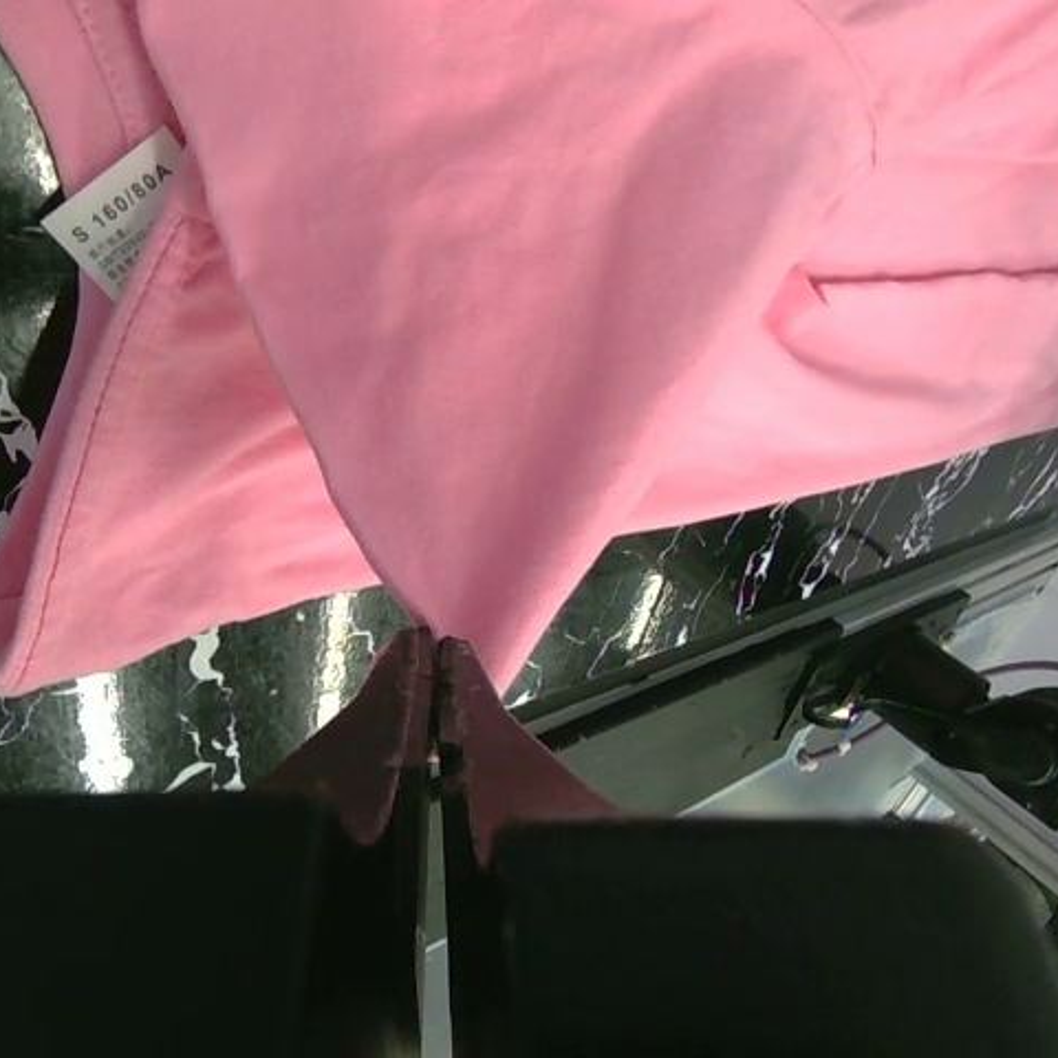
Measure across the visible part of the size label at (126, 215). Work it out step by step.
Actual span ≈ 2.6 cm
Opposite edges: (76, 262), (173, 172)
Apparent span = √((173 − 76)² + (262 − 172)²) = 132 px
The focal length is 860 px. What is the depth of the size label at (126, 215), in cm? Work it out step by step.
Distance from the camera = focal length × actual span / apparent span = 860 × 2.6 / 132 = 16.9 cm
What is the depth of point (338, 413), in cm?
16.9
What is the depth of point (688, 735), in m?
0.49
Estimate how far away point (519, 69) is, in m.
0.18
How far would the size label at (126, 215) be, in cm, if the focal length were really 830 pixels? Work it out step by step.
Distance from the camera = focal length × actual span / apparent span = 830 × 2.6 / 132 = 16.3 cm
